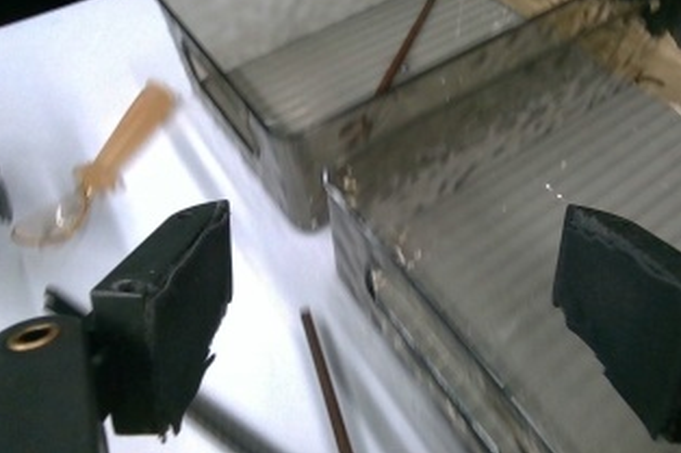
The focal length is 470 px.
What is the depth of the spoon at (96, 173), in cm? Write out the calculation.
Physical size ≈ 12.5 cm
Opposite edges: (29, 245), (172, 93)
Size in the image = sqrt((172 - 29)^2 + (245 - 93)^2) = 209 px
Distance = focal length * physical size / size in the image = 470 * 12.5 / 209 = 28.1 cm
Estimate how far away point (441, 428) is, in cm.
19.5
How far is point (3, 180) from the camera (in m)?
0.286
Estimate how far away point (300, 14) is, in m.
0.341
